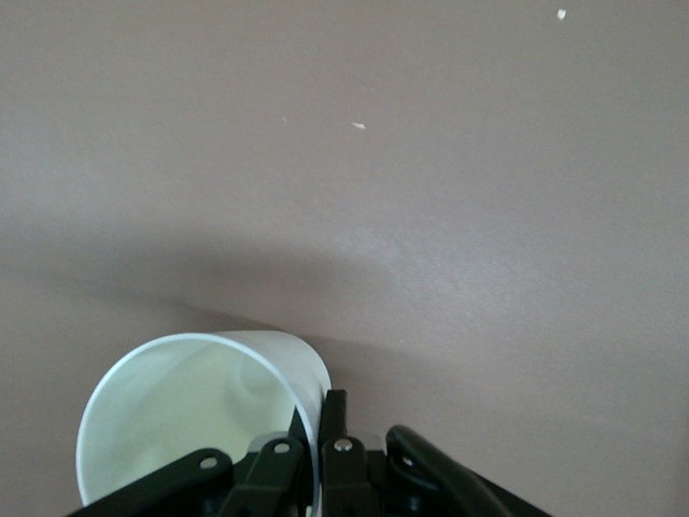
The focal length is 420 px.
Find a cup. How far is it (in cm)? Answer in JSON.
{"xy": [185, 393], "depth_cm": 17.4}
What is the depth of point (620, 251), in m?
0.22
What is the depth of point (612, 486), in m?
0.22
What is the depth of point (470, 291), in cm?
21.9
